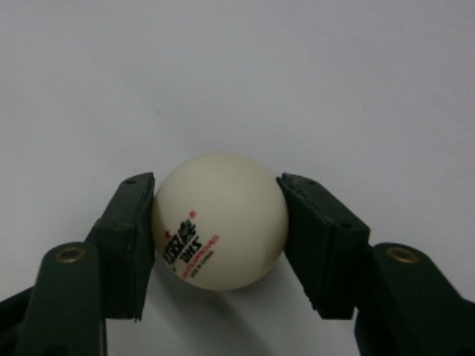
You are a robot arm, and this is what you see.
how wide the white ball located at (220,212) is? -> ~3.4 centimetres
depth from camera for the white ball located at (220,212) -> ~7.5 centimetres
